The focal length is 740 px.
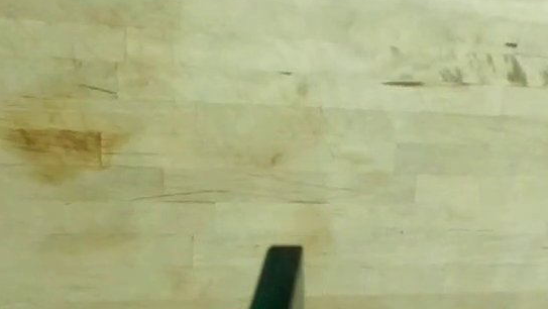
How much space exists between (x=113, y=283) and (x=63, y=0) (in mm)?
190

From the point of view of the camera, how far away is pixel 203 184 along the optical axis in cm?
52.4

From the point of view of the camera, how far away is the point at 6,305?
1.680 ft

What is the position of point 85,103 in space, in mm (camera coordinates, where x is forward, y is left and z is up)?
(508, 122, 33)

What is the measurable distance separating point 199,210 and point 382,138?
0.142 meters

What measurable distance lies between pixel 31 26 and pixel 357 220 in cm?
25.5

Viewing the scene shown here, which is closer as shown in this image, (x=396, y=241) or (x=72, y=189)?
(x=72, y=189)

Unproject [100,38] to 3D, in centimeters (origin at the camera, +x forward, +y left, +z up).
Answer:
(50.7, 11.2, 7.5)

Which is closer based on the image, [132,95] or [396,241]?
[132,95]

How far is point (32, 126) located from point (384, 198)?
0.805 feet

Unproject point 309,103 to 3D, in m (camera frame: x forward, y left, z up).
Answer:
(0.530, -0.026, 0.036)

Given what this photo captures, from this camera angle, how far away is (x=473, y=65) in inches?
21.52

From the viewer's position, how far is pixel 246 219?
531 millimetres

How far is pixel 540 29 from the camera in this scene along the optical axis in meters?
0.552

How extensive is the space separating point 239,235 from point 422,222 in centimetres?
13.8

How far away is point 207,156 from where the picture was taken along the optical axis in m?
0.523

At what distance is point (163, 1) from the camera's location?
0.510 metres

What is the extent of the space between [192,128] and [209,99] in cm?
2.3

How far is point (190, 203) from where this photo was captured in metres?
0.524

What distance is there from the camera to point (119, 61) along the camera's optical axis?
50.9 cm
